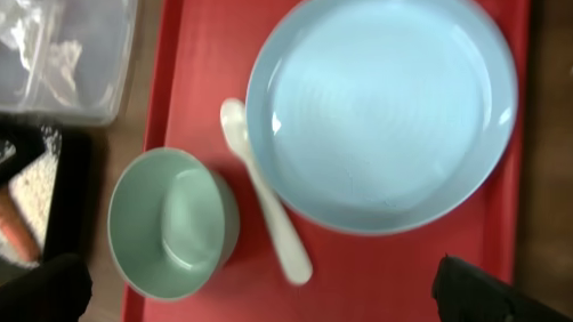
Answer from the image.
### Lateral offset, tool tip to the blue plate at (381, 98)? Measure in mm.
About 89 millimetres right, I think.

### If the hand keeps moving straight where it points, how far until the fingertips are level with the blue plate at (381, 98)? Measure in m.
Estimated 0.190 metres.

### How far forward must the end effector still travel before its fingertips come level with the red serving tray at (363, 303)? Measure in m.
Around 0.121 metres forward.

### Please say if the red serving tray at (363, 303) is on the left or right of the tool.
Pretty sure it's right.

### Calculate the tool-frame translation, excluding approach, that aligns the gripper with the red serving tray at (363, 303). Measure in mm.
Move 74 millimetres right and 148 millimetres down.

